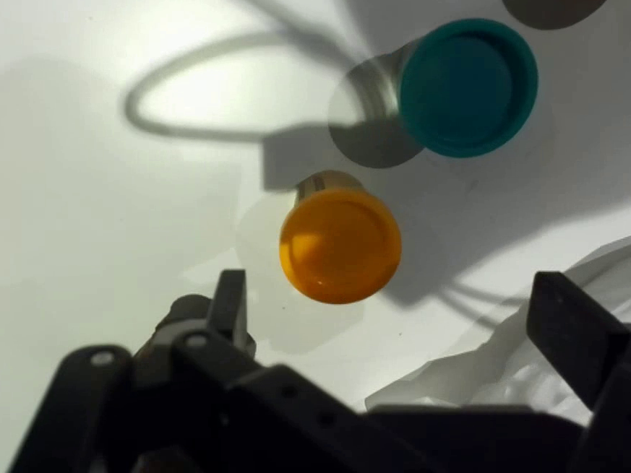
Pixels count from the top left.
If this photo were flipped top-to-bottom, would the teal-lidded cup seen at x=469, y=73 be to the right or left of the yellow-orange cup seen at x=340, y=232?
right
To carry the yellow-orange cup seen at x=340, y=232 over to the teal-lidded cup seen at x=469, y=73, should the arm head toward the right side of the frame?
yes
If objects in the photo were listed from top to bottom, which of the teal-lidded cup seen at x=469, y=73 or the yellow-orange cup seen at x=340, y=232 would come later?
the yellow-orange cup
